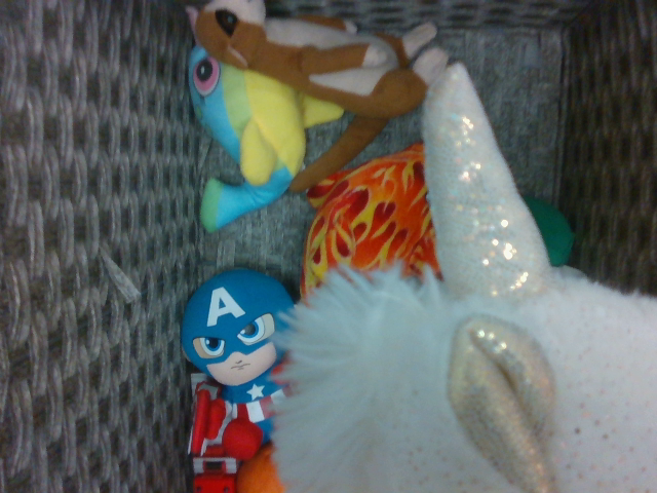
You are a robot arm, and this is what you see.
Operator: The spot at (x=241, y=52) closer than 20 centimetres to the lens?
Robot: Nope.
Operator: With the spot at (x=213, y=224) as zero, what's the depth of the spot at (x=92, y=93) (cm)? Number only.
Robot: -16.8
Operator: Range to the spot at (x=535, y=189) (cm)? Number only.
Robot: 55.2
